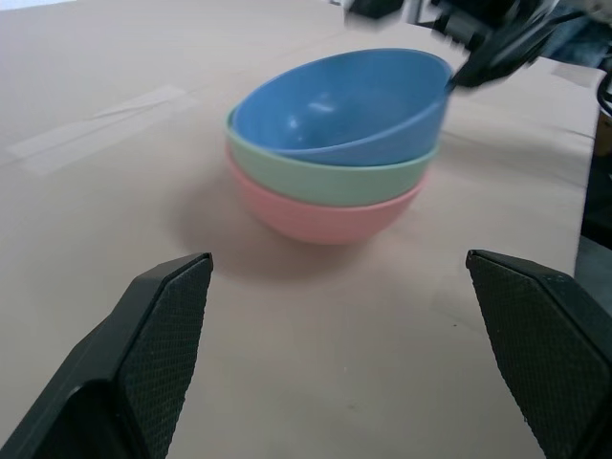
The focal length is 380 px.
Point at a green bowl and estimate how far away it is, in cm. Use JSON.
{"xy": [307, 182], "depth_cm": 18.9}
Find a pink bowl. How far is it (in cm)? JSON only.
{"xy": [304, 222], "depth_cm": 20.8}
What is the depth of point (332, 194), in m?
0.192
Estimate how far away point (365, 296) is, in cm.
21.4
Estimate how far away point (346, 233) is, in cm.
21.3
